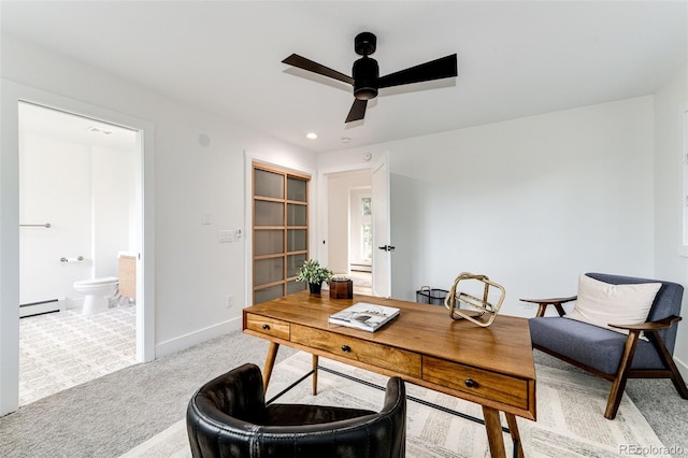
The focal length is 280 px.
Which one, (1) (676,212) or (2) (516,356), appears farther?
(1) (676,212)

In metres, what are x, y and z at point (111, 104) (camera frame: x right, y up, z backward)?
(-1.91, 1.02, -2.31)

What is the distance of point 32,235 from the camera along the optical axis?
12.7ft

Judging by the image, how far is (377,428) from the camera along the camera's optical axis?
0.64 m

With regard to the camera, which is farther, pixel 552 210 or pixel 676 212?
pixel 552 210

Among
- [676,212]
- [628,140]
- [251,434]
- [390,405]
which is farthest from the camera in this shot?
[628,140]

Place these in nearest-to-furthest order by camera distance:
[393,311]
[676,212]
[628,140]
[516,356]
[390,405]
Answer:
[390,405] < [516,356] < [393,311] < [676,212] < [628,140]

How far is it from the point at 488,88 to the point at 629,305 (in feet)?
6.78

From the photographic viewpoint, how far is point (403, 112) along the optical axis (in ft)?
9.91

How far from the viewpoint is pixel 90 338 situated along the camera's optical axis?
3039 mm

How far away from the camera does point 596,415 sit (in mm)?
1780

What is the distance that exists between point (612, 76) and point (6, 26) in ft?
14.3

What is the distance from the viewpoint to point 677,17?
166 centimetres

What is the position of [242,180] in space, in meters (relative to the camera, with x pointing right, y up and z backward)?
(-1.22, 0.59, -3.38)

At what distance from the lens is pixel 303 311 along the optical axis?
165 centimetres

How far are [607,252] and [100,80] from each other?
16.0 ft

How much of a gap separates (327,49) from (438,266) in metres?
2.80

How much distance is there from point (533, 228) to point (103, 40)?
416 cm

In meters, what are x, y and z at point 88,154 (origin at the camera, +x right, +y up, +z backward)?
(-3.90, 1.14, -4.29)

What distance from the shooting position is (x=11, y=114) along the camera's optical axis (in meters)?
1.84

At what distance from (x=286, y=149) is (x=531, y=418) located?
3.84 m

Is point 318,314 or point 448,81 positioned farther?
point 448,81

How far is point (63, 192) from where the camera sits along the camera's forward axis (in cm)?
410
